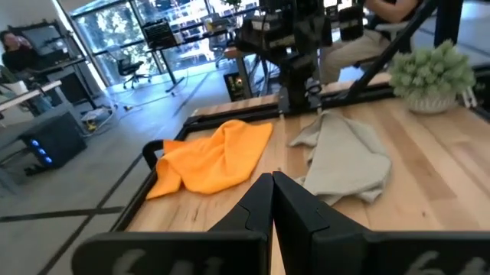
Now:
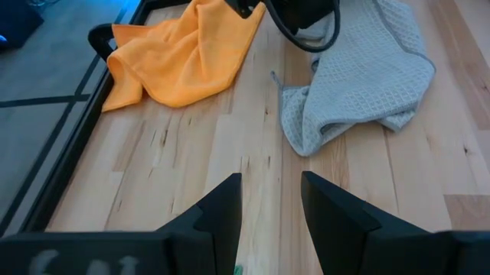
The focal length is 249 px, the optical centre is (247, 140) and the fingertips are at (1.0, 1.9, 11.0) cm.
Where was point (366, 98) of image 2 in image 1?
[346, 179]
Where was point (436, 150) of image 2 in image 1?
[403, 215]
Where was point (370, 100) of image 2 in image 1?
[349, 181]
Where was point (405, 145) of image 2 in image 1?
[379, 212]
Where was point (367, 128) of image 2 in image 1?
[350, 202]
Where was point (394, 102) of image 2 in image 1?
[366, 181]
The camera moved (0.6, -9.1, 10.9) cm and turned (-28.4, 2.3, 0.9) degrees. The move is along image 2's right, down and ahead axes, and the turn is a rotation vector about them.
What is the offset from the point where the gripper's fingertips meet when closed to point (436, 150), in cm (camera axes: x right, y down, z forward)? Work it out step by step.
In image 1: (403, 215)
Lens distortion: small
With the camera's turn undone = (403, 215) rotated by (28.4, -2.3, -0.9) degrees = (387, 86)
Parallax in y = 86 - 150 = -64 px
Pixels from centre = 86 - 140 = -54 px
Depth = (focal length * move down - pixels from centre * move ahead) / parallax = (249 * (-9.1) - (-54) * 10.9) / (-64) = (-2265.9 - (-588.6)) / (-64) = -1677.3 / (-64) = 26.2 cm
Right of the camera ~ 20.2 cm
Down from the camera ~ 1.1 cm
Offset = (right, down, depth) - fingertips = (20.2, 1.1, 26.2) - (1.0, 1.9, 11.0) = (19.2, -0.8, 15.2) cm
Between the fingers? no
